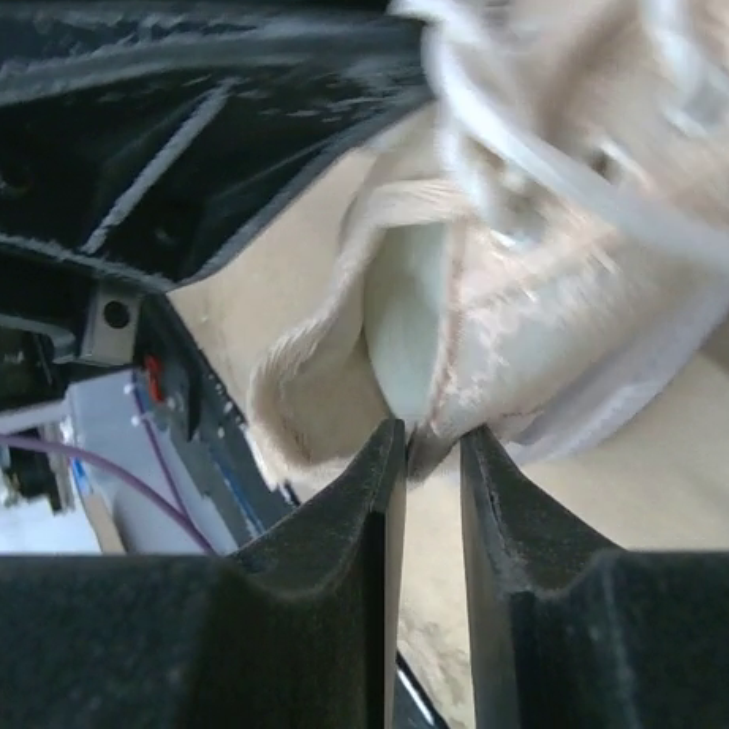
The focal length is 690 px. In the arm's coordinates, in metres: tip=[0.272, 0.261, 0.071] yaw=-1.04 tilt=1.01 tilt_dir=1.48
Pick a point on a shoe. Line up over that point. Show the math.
Shoe: pixel (680, 113)
Spot straight below the gripper: (608, 367)
Error right in the picture ≈ 0.042 m
Error up in the picture ≈ 0.066 m
Picture right, in the arm's axes = (cos(yaw), sin(yaw)) = (cos(-1.04), sin(-1.04)) = (0.506, -0.862)
Picture up, in the arm's axes = (-sin(yaw), cos(yaw)) = (0.862, 0.506)
Move = error right × picture right + error up × picture up = 0.042 × (0.506, -0.862) + 0.066 × (0.862, 0.506) = (0.078, -0.003) m
New position = tip + move = (0.272, 0.261) + (0.078, -0.003) = (0.350, 0.258) m
Length of the move = √(0.078² + (-0.003)²) = 0.078 m
Already lined up (within 0.02 m)? 0.078 ≥ 0.02, so no
